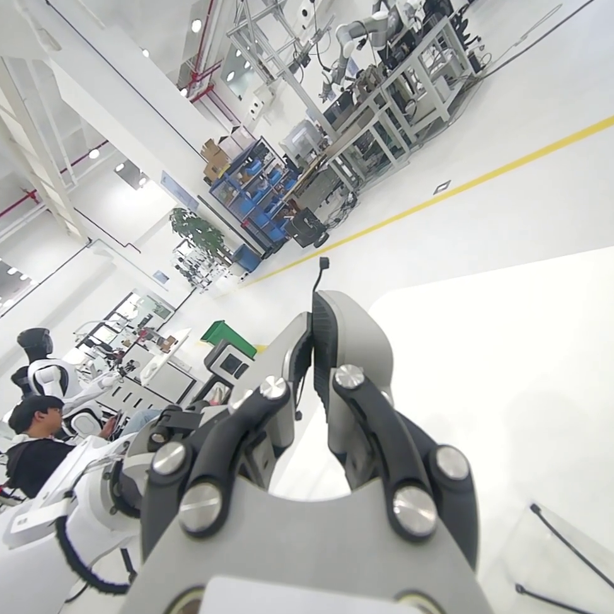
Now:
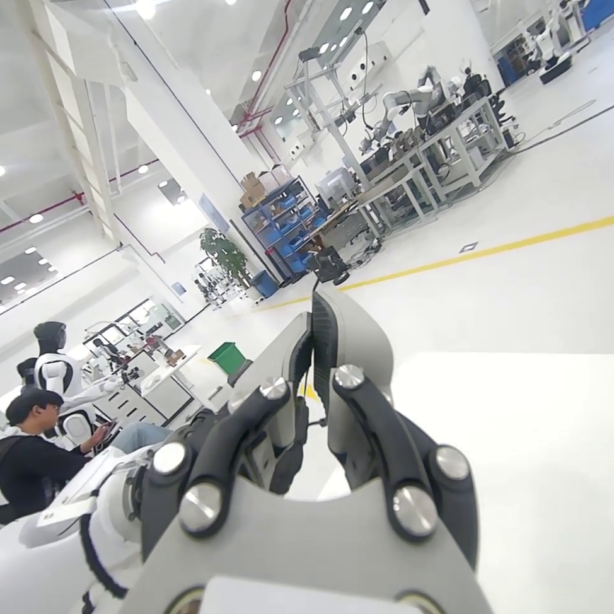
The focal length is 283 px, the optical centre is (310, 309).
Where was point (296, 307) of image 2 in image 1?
[282, 277]
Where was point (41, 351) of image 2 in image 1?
[31, 359]
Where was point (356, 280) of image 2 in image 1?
[336, 239]
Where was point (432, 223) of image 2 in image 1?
[404, 167]
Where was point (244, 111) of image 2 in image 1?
[191, 70]
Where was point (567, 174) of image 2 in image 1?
[536, 92]
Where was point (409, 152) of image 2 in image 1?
[373, 93]
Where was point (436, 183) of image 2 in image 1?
[405, 123]
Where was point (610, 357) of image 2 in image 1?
[554, 258]
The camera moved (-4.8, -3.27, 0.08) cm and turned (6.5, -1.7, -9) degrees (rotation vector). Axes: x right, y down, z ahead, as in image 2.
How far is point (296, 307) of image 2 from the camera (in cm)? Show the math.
Same point in image 1: (282, 277)
Lens distortion: small
Corrected for the turn = (282, 277) rotated by (-6.5, 1.7, 9) degrees = (293, 306)
Shift in x = 293 - 296 = -3 px, too small to triangulate
Depth ≈ 378.3 cm
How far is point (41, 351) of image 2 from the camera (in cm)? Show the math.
Same point in image 1: (31, 359)
Lens distortion: small
Corrected for the turn = (31, 359) rotated by (-6.5, 1.7, 9) degrees = (36, 347)
Shift in x = 36 - 41 = -5 px, too small to triangulate
Depth ≈ 216.4 cm
